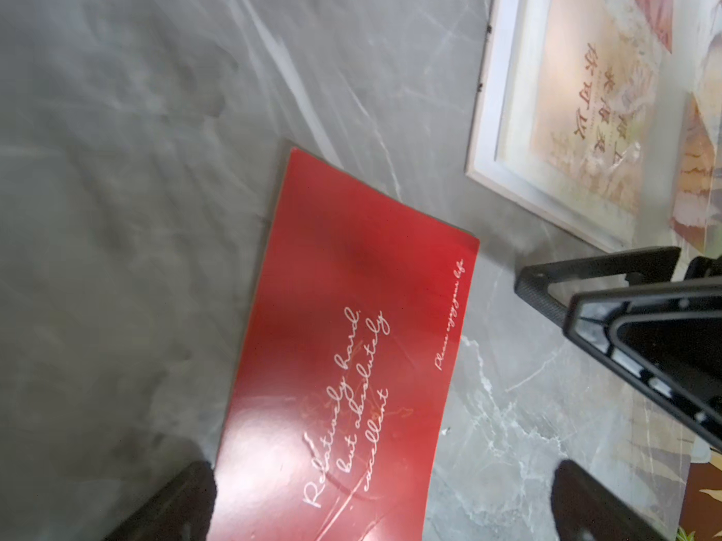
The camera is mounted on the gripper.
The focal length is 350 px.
Query: How far is the inserted red card at 324,466 from where the fingertips are, in centimetres?
Result: 3.4
